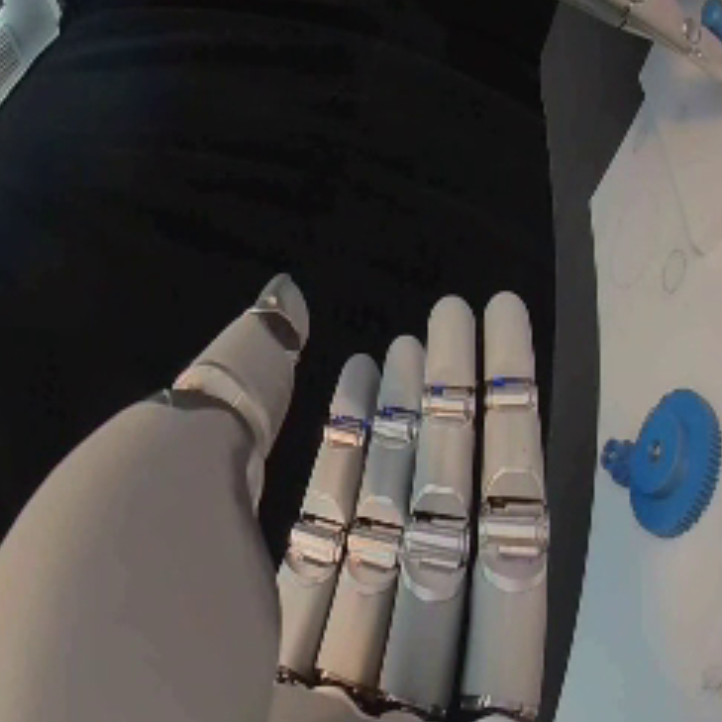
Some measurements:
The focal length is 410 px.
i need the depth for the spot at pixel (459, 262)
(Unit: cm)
~79.1 centimeters
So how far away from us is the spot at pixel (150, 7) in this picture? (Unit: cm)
~113.9 centimeters
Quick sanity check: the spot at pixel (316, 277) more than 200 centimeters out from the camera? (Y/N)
N
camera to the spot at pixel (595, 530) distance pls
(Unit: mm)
~248 millimeters
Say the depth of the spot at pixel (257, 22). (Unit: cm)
~106.5 centimeters
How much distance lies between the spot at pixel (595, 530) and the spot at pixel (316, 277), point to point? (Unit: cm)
~59.2 centimeters
